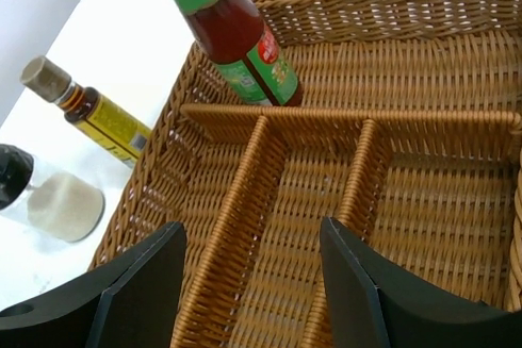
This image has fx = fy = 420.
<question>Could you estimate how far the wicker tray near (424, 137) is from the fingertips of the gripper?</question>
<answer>17.0 centimeters</answer>
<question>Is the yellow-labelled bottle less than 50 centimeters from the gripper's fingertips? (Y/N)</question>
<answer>Y</answer>
